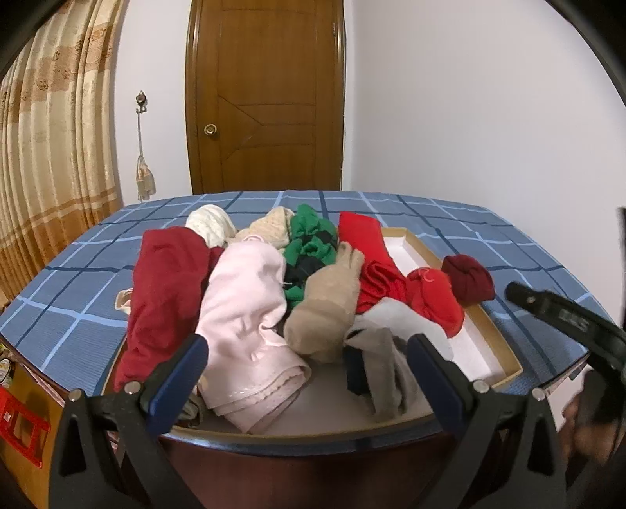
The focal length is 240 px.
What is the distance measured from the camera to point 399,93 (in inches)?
33.56

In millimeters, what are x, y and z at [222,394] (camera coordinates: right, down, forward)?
(-47, 72, 117)

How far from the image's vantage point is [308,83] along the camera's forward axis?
1069mm

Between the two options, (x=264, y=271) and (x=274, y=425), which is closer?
(x=274, y=425)

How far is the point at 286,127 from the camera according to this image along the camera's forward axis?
118.3 centimetres

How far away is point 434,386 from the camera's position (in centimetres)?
7.4

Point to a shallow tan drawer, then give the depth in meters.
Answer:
[491,333], 0.159 meters

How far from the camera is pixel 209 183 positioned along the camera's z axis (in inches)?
47.10

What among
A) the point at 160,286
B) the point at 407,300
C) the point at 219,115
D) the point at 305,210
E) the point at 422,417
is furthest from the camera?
the point at 219,115

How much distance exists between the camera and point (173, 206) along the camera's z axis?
52.4 centimetres

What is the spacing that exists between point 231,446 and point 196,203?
538 millimetres

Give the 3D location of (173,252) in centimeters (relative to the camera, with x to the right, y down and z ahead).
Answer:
(-10.0, -1.1, 16.1)

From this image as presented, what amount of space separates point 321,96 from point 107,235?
4.273ft

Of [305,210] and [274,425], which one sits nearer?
[274,425]

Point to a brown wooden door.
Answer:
(266, 98)

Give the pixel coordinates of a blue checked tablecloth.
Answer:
[78,270]

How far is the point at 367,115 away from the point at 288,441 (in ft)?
4.791

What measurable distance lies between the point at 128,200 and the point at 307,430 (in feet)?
4.723

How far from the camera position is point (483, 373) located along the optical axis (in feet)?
0.487

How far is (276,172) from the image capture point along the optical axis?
4.273 ft
